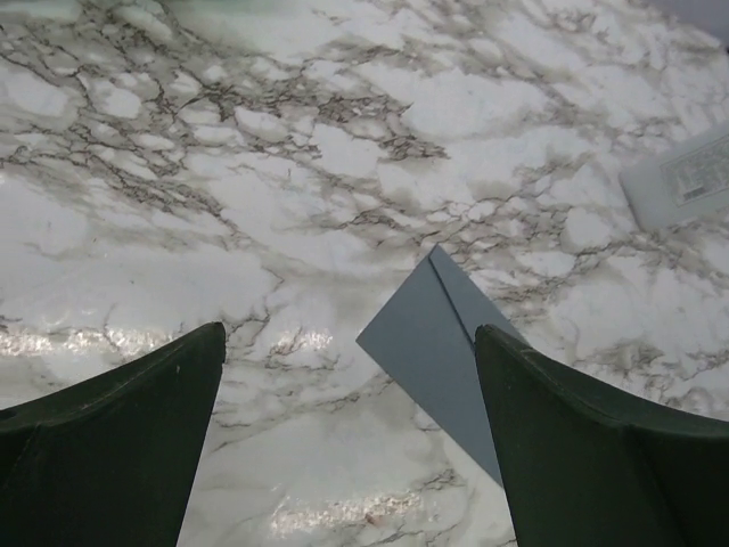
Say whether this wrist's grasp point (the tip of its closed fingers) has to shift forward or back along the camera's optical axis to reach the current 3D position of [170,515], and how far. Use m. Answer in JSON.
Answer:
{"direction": "back", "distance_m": 0.040}

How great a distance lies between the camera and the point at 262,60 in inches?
13.34

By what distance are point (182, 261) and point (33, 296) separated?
0.080m

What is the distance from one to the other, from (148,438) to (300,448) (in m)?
0.201

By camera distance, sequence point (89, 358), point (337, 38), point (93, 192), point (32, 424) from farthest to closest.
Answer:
point (337, 38)
point (93, 192)
point (89, 358)
point (32, 424)

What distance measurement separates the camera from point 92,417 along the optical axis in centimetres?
7.8

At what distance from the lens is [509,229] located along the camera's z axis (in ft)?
1.339

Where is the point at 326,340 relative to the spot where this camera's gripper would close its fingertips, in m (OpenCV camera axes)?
(-0.022, 0.024, 0.160)

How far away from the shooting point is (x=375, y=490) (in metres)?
0.299

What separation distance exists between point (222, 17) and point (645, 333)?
0.486 m

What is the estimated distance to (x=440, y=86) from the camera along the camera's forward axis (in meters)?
0.413

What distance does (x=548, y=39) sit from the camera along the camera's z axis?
503mm

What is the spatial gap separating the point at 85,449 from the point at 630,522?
0.089 m

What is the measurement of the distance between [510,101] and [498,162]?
0.078m

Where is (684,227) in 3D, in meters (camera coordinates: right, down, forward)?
(0.383, -0.062, 0.533)

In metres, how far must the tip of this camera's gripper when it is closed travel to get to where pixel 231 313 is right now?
0.159

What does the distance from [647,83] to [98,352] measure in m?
0.678

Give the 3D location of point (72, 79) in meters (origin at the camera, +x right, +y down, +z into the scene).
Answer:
(-0.186, -0.126, 0.278)

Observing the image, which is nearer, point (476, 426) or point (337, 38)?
point (476, 426)

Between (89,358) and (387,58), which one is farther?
(387,58)

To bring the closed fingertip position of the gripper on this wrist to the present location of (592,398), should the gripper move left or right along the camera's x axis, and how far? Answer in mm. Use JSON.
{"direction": "right", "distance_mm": 49}

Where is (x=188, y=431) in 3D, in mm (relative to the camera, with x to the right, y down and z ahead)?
(-48, 41, 120)

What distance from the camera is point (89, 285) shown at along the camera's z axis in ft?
0.841

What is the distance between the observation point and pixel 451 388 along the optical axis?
34.1cm

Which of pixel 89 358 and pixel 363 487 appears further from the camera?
pixel 363 487

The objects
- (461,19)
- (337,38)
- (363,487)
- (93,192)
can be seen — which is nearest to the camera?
(93,192)

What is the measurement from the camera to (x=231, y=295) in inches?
11.39
